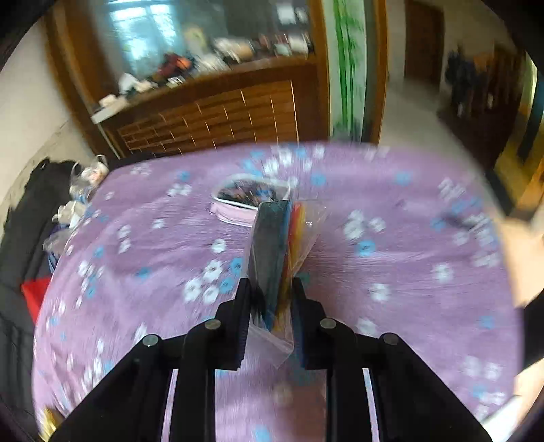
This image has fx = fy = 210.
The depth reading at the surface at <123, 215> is 12.4 inches.
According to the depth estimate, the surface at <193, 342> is 2.6 inches from the camera.
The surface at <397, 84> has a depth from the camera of 92.1 inches.
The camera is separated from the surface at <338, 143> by 12.1 inches.
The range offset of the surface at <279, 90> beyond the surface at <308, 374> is 21.1 inches.
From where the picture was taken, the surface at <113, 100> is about 27.3 inches away.
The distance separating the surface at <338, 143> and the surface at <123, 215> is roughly 15.5 inches.
